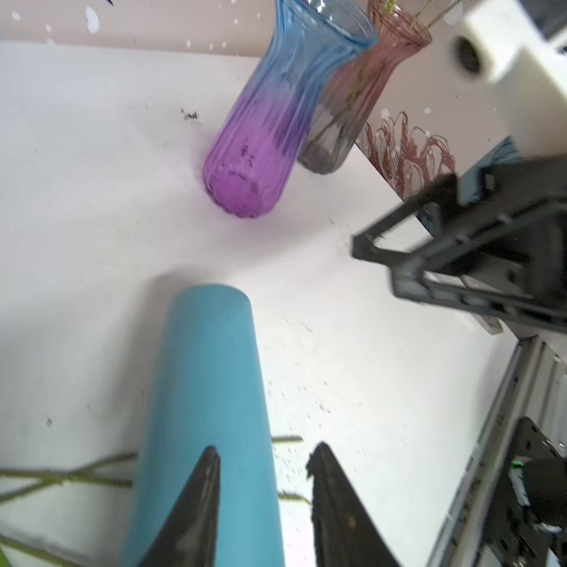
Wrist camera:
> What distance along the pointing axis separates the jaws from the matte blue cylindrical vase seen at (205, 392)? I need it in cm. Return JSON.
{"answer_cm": 8.9}
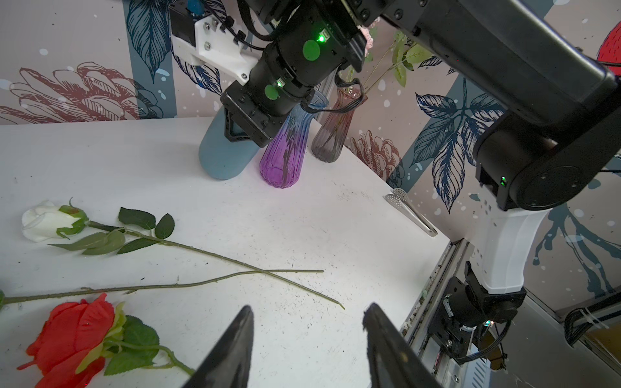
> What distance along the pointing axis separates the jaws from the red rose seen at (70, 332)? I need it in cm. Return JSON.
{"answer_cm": 7.7}
